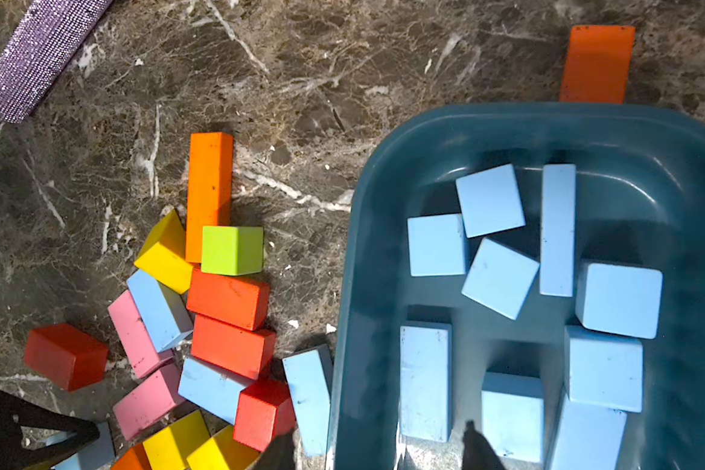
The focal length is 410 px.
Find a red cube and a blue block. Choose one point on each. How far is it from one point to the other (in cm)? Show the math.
Red cube: at (64, 353), depth ≈ 32.4 cm
Blue block: at (499, 280), depth ≈ 20.7 cm
Difference in the image plane ≈ 31.9 cm
Depth difference = 32.4 - 20.7 = 11.7 cm
Distance = √(difference in the image plane² + depth difference²) = √(31.9² + 11.7²) = 34.0 cm
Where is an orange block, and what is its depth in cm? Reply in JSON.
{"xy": [600, 51], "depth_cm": 20.8}
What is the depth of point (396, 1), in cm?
26.2
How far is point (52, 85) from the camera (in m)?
0.38
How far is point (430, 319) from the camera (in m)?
0.25
